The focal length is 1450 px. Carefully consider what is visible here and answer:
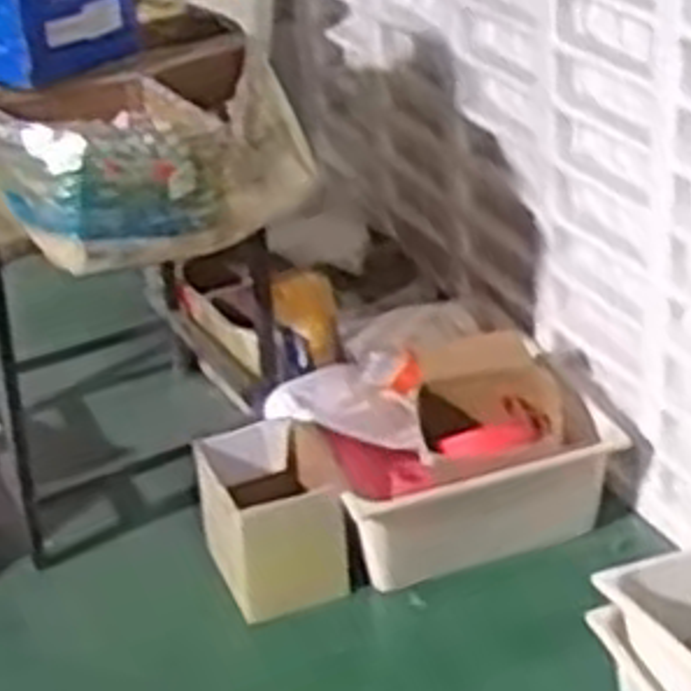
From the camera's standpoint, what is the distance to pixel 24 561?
1478 millimetres

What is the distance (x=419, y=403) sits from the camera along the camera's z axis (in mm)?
1522

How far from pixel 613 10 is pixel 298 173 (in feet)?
1.092

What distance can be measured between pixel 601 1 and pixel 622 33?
0.120 feet

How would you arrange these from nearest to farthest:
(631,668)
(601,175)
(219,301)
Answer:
(631,668) < (601,175) < (219,301)

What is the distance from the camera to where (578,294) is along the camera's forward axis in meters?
1.435

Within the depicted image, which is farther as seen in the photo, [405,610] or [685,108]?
[405,610]

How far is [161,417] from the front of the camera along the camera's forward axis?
173.2 centimetres

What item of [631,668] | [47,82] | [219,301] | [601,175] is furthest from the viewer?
[219,301]

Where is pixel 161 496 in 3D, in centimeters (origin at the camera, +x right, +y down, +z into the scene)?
(-18.5, 15.2, 149.1)

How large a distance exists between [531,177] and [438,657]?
51.0 centimetres

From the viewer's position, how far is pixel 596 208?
1.453 m

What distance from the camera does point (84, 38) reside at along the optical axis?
1258 millimetres

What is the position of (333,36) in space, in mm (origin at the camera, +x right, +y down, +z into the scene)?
(-15, -398, 1859)

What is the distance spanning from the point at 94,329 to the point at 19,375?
104mm

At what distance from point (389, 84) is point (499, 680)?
0.822m

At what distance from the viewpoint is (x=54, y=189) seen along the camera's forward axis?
3.913ft

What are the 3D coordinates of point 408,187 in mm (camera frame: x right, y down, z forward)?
(77, -194, 1772)

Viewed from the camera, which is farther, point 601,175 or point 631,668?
point 601,175

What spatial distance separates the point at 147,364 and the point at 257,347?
154 millimetres

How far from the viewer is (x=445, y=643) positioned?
53.70 inches

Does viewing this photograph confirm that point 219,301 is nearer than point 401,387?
No

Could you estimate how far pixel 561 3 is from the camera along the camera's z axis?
4.518 feet
